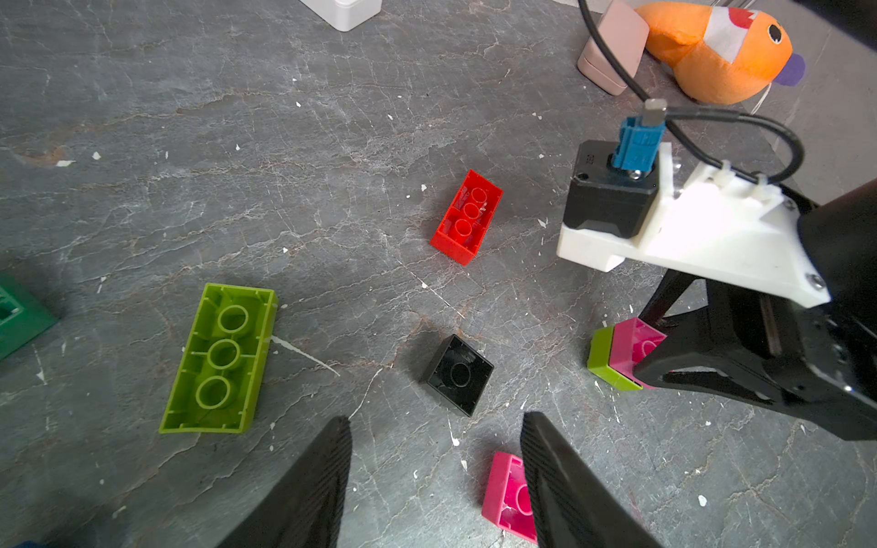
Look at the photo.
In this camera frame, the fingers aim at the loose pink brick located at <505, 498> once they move down.
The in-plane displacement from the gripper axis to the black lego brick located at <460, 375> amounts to 13 millimetres to the right and 50 millimetres down.
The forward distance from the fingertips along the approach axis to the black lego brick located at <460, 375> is 71 millimetres.
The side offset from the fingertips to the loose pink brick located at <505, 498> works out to 37 millimetres to the right.
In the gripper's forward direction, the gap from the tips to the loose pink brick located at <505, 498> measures 32 millimetres.
